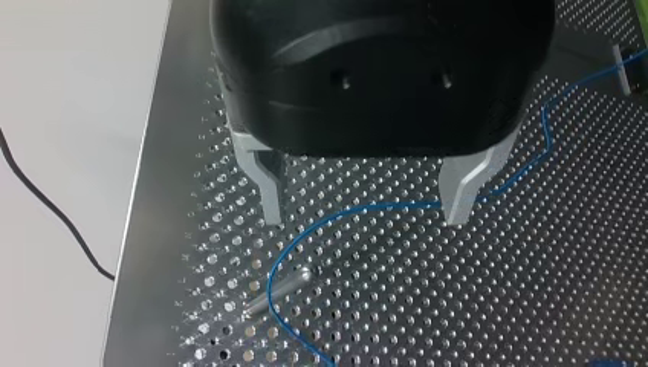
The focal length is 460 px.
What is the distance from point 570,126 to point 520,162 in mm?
133

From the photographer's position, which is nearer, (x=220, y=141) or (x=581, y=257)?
(x=220, y=141)

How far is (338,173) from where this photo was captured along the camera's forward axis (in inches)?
19.45

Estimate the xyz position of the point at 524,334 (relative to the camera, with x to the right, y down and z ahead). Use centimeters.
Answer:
(21.7, 15.1, 51.8)

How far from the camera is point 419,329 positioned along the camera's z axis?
468 millimetres

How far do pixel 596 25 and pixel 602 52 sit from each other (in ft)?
0.19

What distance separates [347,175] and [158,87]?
0.21m

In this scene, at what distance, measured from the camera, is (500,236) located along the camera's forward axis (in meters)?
0.55

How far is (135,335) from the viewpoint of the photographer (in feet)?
1.22

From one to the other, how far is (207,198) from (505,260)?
1.130ft

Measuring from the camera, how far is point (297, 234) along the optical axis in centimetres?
45.1

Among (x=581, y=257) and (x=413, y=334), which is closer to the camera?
(x=413, y=334)

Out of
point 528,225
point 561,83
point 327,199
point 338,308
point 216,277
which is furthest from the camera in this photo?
point 561,83

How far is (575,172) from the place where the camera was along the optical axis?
0.64m

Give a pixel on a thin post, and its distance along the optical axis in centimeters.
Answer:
(280, 291), 30.8 centimeters

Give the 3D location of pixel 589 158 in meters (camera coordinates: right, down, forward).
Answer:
(0.369, -0.057, 0.662)

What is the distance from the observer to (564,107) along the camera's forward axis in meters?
0.68

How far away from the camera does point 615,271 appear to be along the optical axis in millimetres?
605
